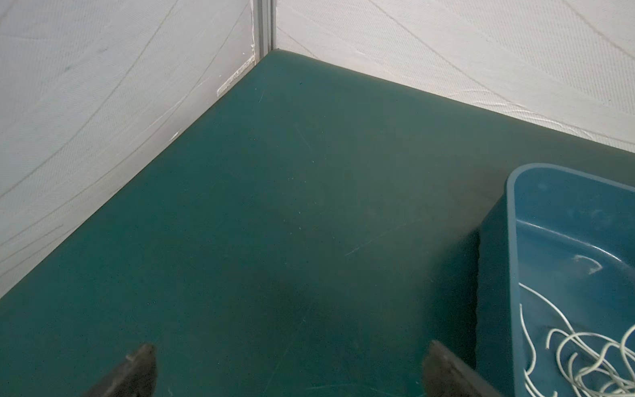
Query: Point to a blue plastic tray, then give the depth in inches. Not visible? Then just say "missing".
Result: (497,292), 8.2 inches
Query: For the point at (574,213) and the point at (36,372), which is farther from the camera? Tell me briefly.
Result: The point at (574,213) lies farther out.
Query: depth of the point at (337,353)
(in inches) Tell me briefly.
Result: Roughly 8.3 inches from the viewpoint.
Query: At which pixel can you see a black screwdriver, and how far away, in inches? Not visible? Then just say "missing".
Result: missing
